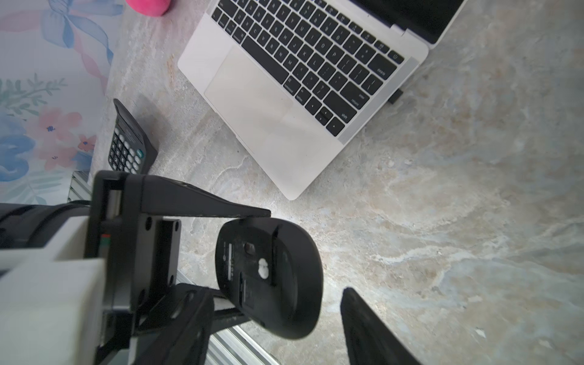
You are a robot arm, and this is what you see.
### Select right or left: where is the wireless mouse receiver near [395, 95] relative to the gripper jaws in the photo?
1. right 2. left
1. right

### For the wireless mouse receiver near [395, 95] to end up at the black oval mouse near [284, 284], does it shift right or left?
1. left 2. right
1. left

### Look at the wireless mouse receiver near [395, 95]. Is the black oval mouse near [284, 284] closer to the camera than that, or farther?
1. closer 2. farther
1. closer

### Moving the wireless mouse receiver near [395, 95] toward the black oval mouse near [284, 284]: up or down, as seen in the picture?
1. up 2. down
2. down

